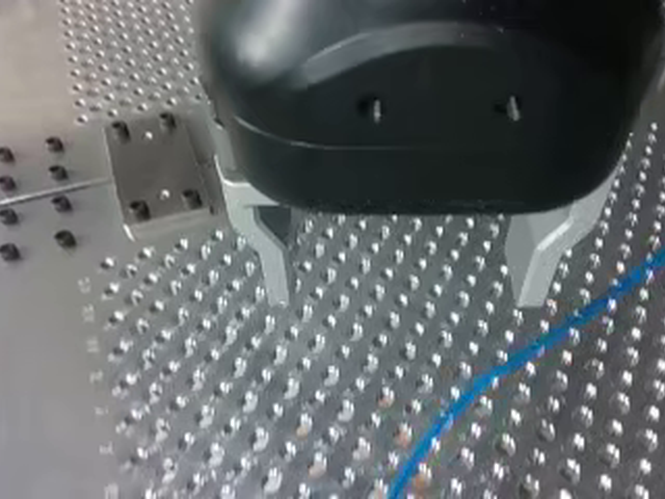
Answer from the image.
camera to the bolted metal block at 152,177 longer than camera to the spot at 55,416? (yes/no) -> Yes
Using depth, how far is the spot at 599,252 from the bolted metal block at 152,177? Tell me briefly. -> Going straight from the spot at 599,252 to the bolted metal block at 152,177 covers 27cm.
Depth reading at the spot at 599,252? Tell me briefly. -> Measured from the camera, the spot at 599,252 is 35cm away.
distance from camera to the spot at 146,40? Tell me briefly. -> The z-distance from the camera to the spot at 146,40 is 51cm.
